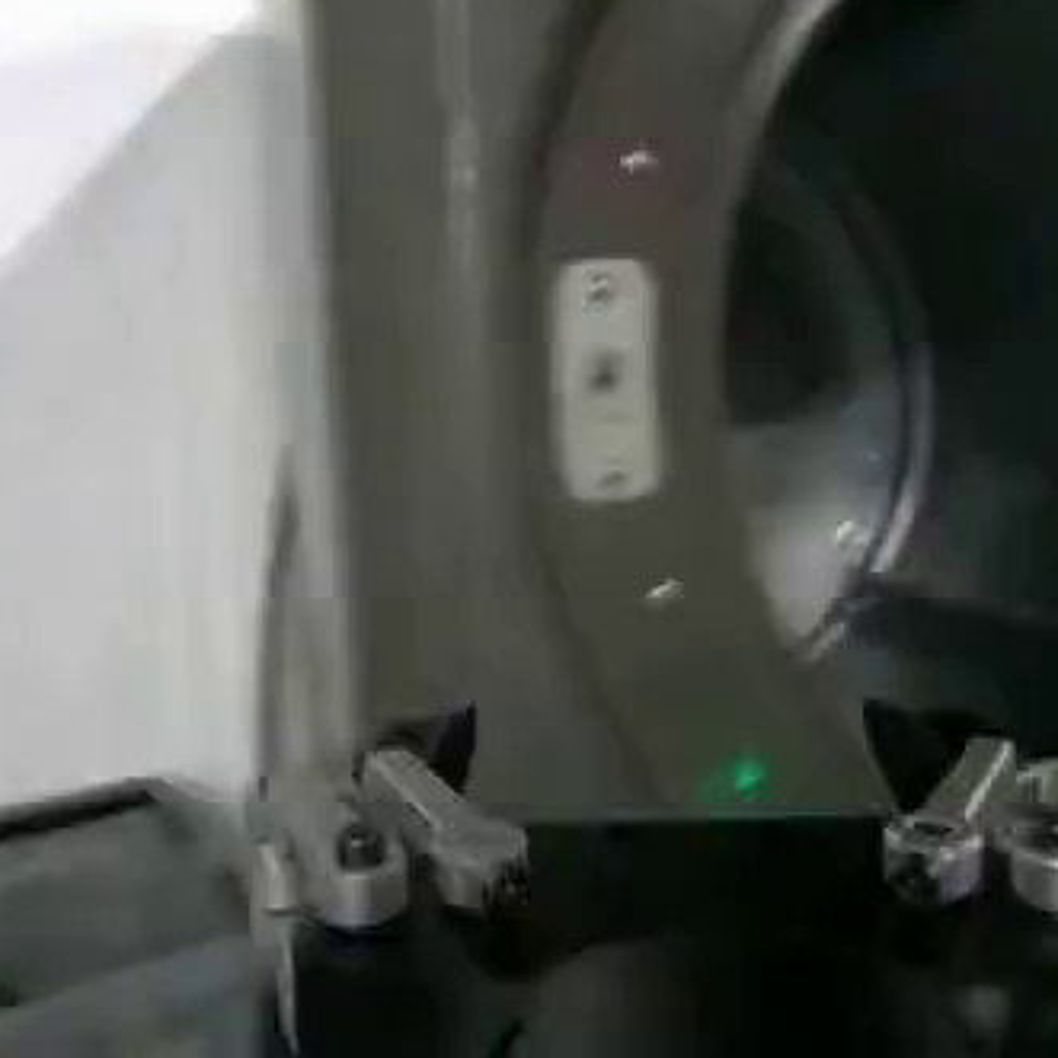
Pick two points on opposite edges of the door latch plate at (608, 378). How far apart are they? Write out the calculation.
Real span ≈ 8.3 cm
Opposite edges: (600, 260), (610, 500)
Span in pixels = sqrt((610 - 600)^2 + (500 - 260)^2) = 240 px
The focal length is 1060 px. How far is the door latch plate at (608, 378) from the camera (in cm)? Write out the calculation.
Depth = focal length * real span / span in pixels = 1060 * 8.3 / 240 = 36.7 cm
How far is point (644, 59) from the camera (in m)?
0.363
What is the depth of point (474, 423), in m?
0.362
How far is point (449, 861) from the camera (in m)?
0.137
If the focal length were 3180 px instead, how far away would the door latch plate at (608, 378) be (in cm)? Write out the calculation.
Depth = focal length * real span / span in pixels = 3180 * 8.3 / 240 = 110.0 cm
